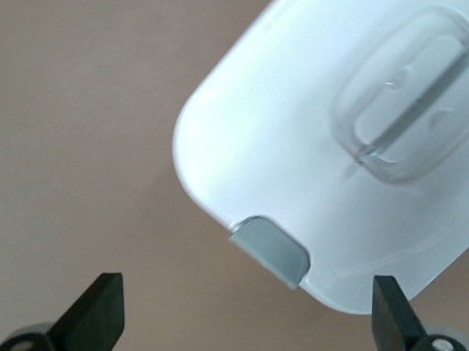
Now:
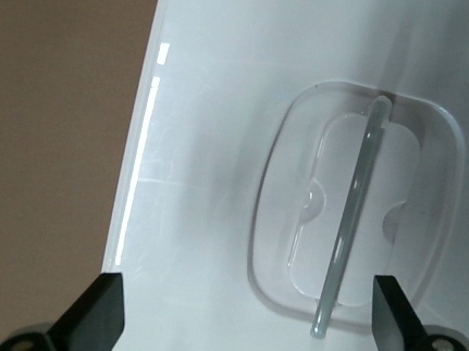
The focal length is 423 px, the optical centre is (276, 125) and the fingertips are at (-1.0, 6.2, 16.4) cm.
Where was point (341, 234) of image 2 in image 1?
[407, 111]
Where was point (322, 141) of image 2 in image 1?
[427, 45]
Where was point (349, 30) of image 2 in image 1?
out of view
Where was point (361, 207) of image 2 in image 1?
[433, 101]
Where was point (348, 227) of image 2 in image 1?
[417, 110]
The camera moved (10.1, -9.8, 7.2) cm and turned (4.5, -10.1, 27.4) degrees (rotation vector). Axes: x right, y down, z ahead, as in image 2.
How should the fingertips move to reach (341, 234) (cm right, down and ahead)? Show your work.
Match in image 1: (407, 111)
Lens distortion: small
Without the rotation = (407, 111) rotated by (-4.5, 10.1, -27.4) degrees = (475, 62)
Disparity in y = 62 - 234 = -172 px
Pixels from centre = 62 - 125 = -63 px
Depth = (focal length · move down - pixels from centre · move ahead) / disparity = (423 · (-9.8) - (-63) · 7.2) / (-172) = (-4145.4 - (-453.6)) / (-172) = -3691.8 / (-172) = 21.5 cm
Right of the camera = (x - centre x) · depth / focal length = (341 - 276) · 21.5 / 423 = 3.3 cm
Down from the camera = (y - centre y) · depth / focal length = (234 - 125) · 21.5 / 423 = 5.5 cm
Offset = (right, down, depth) - fingertips = (3.3, 5.5, 21.5) - (-1.0, 6.2, 16.4) = (4.3, -0.7, 5.1) cm
Between the fingers? no
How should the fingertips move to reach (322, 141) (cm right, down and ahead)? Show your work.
Match in image 1: (427, 45)
Lens distortion: small
Without the rotation = (427, 45) rotated by (-4.5, 10.1, -27.4) degrees = (460, -8)
Disparity in y = -8 - 141 = -149 px
Pixels from centre = -8 - 125 = -133 px
Depth = (focal length · move down - pixels from centre · move ahead) / disparity = (423 · (-9.8) - (-133) · 7.2) / (-149) = (-4145.4 - (-957.6)) / (-149) = -3187.8 / (-149) = 21.4 cm
Right of the camera = (x - centre x) · depth / focal length = (322 - 276) · 21.4 / 423 = 2.3 cm
Down from the camera = (y - centre y) · depth / focal length = (141 - 125) · 21.4 / 423 = 0.8 cm
Offset = (right, down, depth) - fingertips = (2.3, 0.8, 21.4) - (-1.0, 6.2, 16.4) = (3.3, -5.4, 5.0) cm
Between the fingers? no
